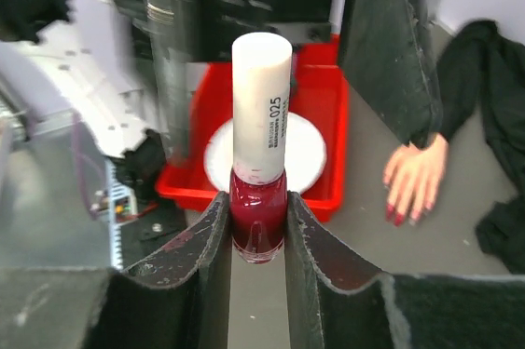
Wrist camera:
Question: The small polish bottle at 263,54 — depth?
A: 61 mm
B: 91 mm
C: 40 mm
Answer: B: 91 mm

Question: How wide is the small polish bottle at 263,54, so I know how far to open the claw in mm?
Answer: 16 mm

Question: camera to the red tray at 321,100 distance pls
A: 442 mm
B: 250 mm
C: 1378 mm
D: 781 mm
Answer: D: 781 mm

